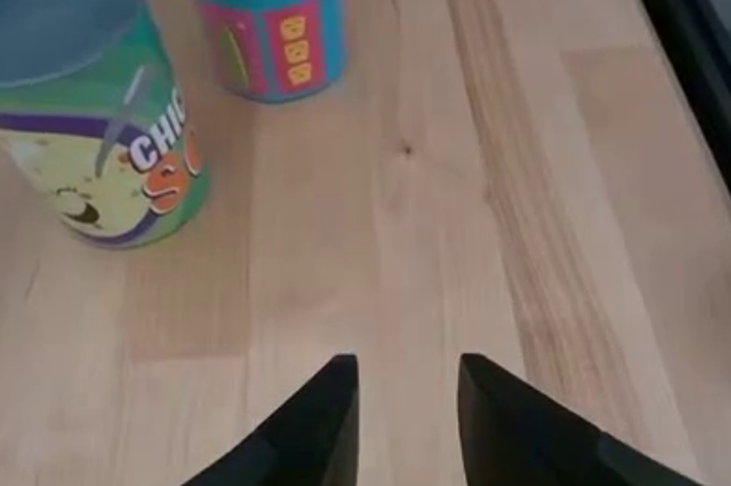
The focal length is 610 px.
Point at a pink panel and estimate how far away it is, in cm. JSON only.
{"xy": [298, 49], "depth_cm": 24.5}
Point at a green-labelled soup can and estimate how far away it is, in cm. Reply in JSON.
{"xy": [81, 96], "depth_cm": 17.3}
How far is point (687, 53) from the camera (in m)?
0.270
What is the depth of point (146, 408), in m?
0.204
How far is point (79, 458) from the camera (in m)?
0.197
